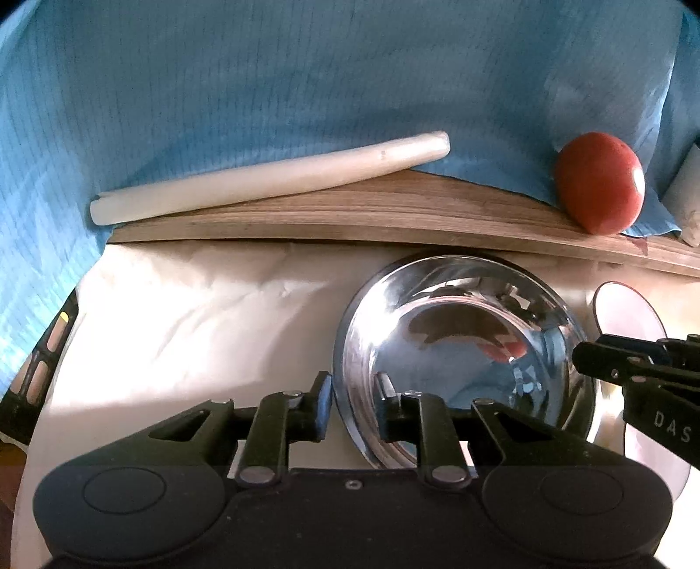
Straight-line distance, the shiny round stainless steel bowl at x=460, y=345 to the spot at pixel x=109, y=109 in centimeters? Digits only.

24.4

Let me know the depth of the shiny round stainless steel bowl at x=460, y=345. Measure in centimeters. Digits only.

17.8

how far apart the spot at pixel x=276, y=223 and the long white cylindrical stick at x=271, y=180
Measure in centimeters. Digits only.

2.4

